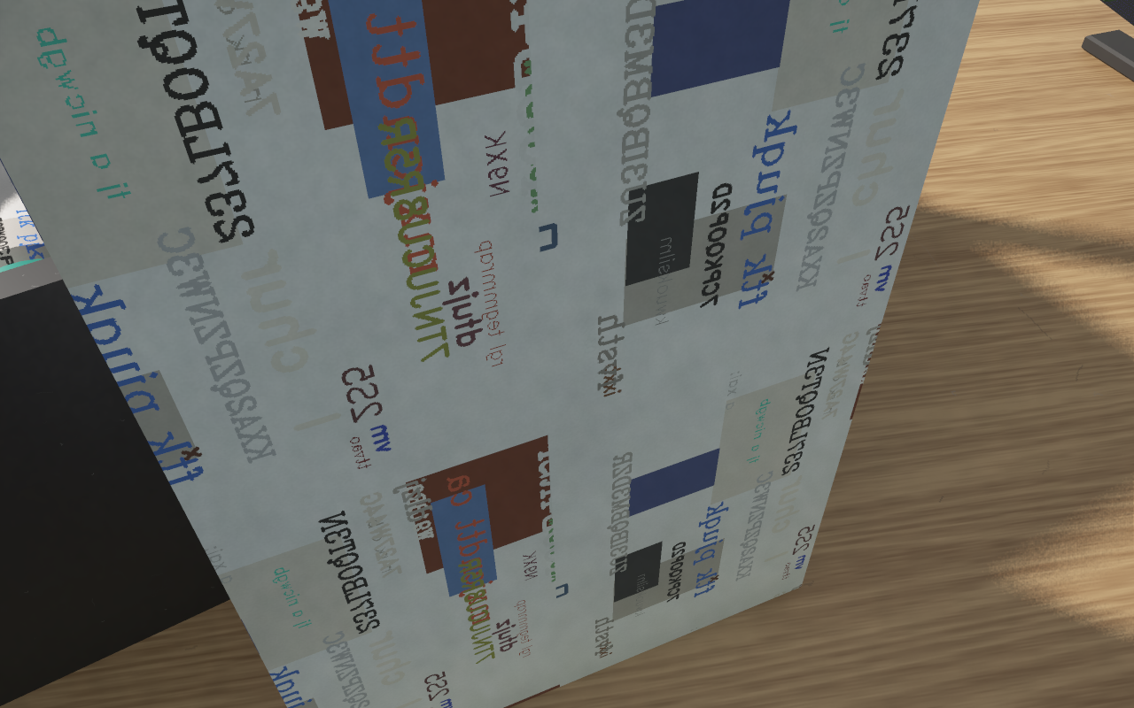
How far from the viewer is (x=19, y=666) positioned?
338 mm

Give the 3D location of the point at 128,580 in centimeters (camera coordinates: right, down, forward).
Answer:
(-16.1, 8.3, 33.9)

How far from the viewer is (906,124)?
220mm

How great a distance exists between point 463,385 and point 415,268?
3.8cm

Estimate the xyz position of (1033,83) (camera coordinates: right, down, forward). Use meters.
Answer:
(0.334, -0.194, 0.660)

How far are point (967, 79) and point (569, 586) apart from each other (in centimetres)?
54.1

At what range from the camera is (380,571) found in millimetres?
253

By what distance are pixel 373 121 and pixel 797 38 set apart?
8.9 cm

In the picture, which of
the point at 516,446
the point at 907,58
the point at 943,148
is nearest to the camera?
the point at 907,58

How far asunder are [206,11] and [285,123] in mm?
22

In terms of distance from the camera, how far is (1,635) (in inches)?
12.76

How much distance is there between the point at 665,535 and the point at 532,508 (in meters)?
0.06

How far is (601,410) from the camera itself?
0.24 metres

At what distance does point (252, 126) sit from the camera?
0.16 m

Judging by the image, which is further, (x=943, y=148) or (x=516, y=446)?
(x=943, y=148)

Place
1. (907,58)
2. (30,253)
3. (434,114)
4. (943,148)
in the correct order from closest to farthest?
1. (434,114)
2. (907,58)
3. (30,253)
4. (943,148)

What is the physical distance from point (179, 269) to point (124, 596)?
0.738 ft

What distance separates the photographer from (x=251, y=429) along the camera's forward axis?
20.1cm

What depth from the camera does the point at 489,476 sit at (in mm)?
245

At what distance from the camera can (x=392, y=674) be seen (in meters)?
0.29

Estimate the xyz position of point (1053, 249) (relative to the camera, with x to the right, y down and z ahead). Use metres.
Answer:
(0.278, -0.060, 0.527)

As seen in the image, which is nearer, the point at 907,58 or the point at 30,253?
the point at 907,58

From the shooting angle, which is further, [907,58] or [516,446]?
[516,446]
